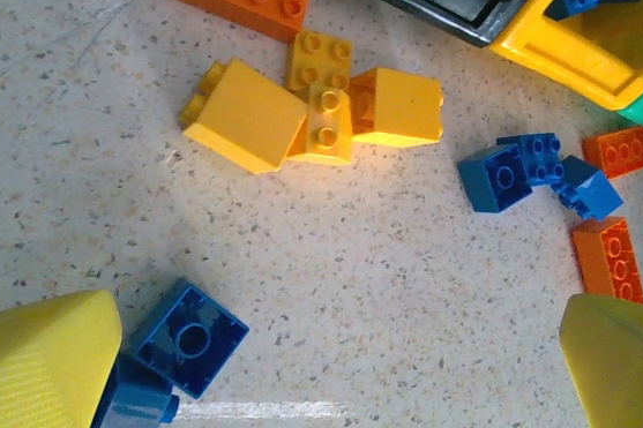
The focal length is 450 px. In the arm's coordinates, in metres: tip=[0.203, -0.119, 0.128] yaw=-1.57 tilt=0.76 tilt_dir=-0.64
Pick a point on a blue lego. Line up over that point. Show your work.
Blue lego: pixel (187, 336)
Where the gripper would land: (206, 254)
Offset right in the image ≈ -0.011 m
Offset up in the image ≈ -0.030 m
Image right, in the arm's axes = (cos(yaw), sin(yaw)) = (cos(-1.57), sin(-1.57)) = (0.001, -1.000)
Image up, in the arm's axes = (-sin(yaw), cos(yaw)) = (1.000, 0.001)
Move = offset right × image right + offset up × image up = -0.011 × (0.001, -1.000) + (-0.030) × (1.000, 0.001) = (-0.030, 0.011) m
Target = tip + move = (0.203, -0.119) + (-0.030, 0.011) = (0.173, -0.108) m
Length of the move = √((-0.030)² + 0.011²) = 0.032 m
Lined up before the move (within 0.02 m)? 0.032 ≥ 0.02, so no
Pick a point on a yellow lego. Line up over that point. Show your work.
Yellow lego: pixel (241, 115)
Where the gripper would land: (206, 254)
Offset right in the image ≈ 0.004 m
Offset up in the image ≈ 0.057 m
Image right, in the arm's axes = (cos(yaw), sin(yaw)) = (cos(-1.57), sin(-1.57)) = (0.001, -1.000)
Image up, in the arm's axes = (-sin(yaw), cos(yaw)) = (1.000, 0.001)
Move = offset right × image right + offset up × image up = 0.004 × (0.001, -1.000) + 0.057 × (1.000, 0.001) = (0.057, -0.004) m
Target = tip + move = (0.203, -0.119) + (0.057, -0.004) = (0.260, -0.123) m
Length of the move = √(0.057² + (-0.004)²) = 0.057 m
Lined up before the move (within 0.02 m)? 0.057 ≥ 0.02, so no
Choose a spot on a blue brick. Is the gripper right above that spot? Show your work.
Blue brick: pixel (584, 190)
Where the gripper would land: (206, 254)
Offset right in the image ≈ 0.220 m
Offset up in the image ≈ 0.030 m
Image right, in the arm's axes = (cos(yaw), sin(yaw)) = (cos(-1.57), sin(-1.57)) = (0.001, -1.000)
Image up, in the arm's axes = (-sin(yaw), cos(yaw)) = (1.000, 0.001)
Move = offset right × image right + offset up × image up = 0.220 × (0.001, -1.000) + 0.030 × (1.000, 0.001) = (0.030, -0.220) m
Target = tip + move = (0.203, -0.119) + (0.030, -0.220) = (0.233, -0.339) m
Length of the move = √(0.030² + (-0.220)²) = 0.222 m
Lined up (within 0.02 m)? 0.222 ≥ 0.02, so no
